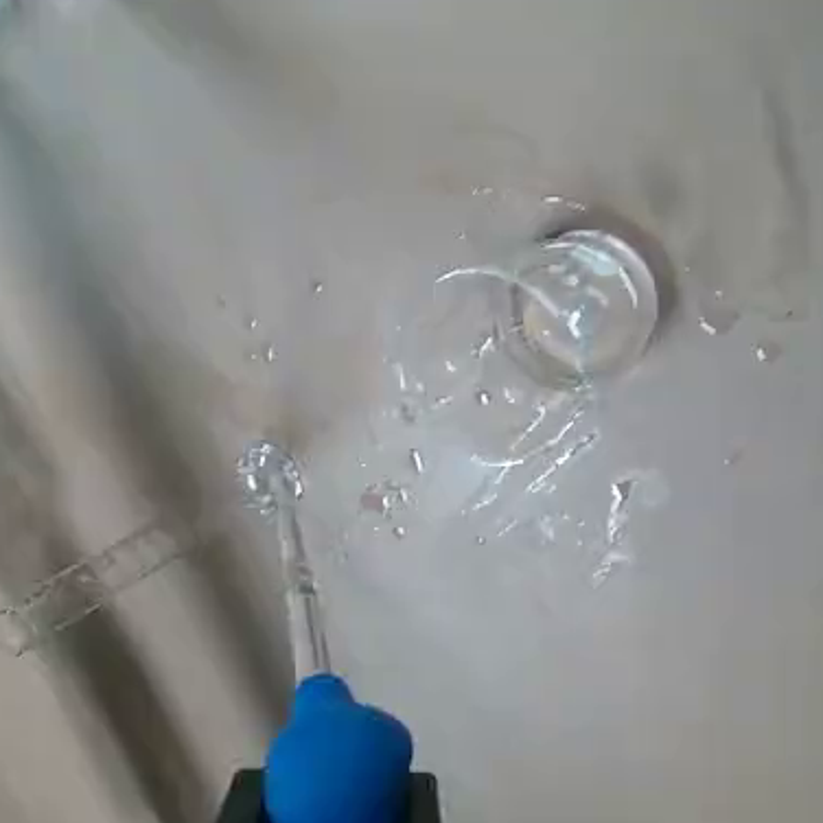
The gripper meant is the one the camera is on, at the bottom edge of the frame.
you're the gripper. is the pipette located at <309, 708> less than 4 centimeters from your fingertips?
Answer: yes
